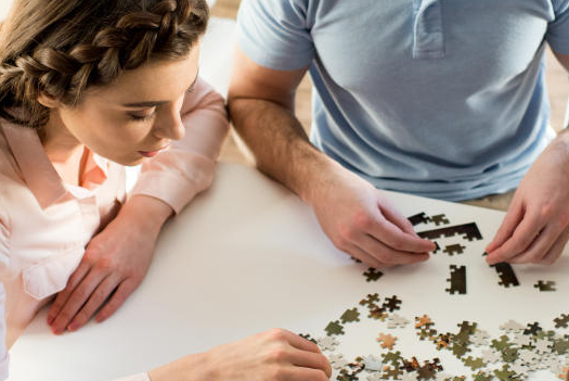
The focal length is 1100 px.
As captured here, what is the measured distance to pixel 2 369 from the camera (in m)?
1.39

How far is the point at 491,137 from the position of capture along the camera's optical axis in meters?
2.03

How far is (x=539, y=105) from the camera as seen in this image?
2094mm

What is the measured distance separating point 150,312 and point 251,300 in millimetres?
143

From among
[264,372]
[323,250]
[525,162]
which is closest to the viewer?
[264,372]

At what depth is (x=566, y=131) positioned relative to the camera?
1751 mm

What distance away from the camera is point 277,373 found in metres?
1.38

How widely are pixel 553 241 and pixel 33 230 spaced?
28.5 inches

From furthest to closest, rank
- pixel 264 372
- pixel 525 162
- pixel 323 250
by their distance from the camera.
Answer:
pixel 525 162
pixel 323 250
pixel 264 372

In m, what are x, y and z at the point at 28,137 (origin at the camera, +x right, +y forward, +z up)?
(-0.34, 1.49, 0.07)

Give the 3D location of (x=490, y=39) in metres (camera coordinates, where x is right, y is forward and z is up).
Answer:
(0.34, 1.81, 0.25)

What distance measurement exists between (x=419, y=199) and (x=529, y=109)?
0.49m

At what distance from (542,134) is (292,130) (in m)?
0.59

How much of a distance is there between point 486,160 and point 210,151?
0.58 metres

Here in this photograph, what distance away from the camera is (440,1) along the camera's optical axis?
1760 mm

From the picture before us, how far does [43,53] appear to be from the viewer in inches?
54.9

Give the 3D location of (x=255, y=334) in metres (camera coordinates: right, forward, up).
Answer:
(-0.04, 1.46, -0.19)

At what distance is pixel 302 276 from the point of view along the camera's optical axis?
1589 mm

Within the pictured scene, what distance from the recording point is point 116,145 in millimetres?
1498

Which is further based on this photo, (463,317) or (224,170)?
(224,170)

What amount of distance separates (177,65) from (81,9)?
0.14 m

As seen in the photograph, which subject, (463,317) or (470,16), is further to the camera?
(470,16)

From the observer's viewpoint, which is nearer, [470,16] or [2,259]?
[2,259]
